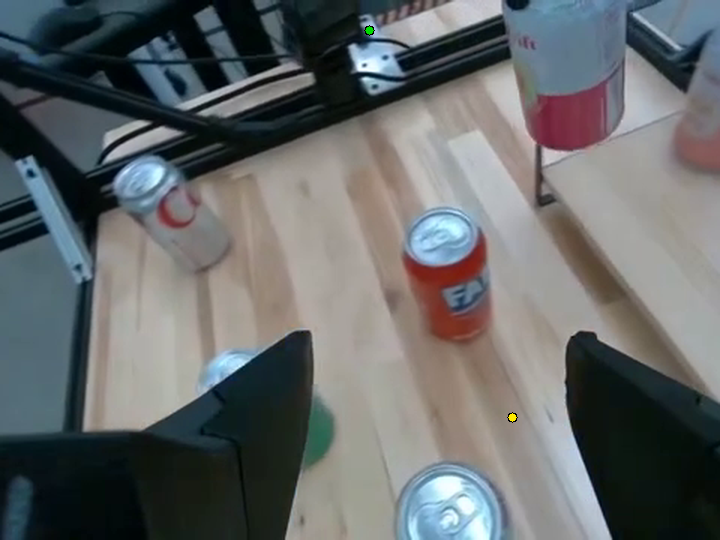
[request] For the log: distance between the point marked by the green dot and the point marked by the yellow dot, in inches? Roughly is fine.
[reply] 23
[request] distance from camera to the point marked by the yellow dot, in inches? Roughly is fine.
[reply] 15
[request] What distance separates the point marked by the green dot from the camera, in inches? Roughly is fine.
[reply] 28
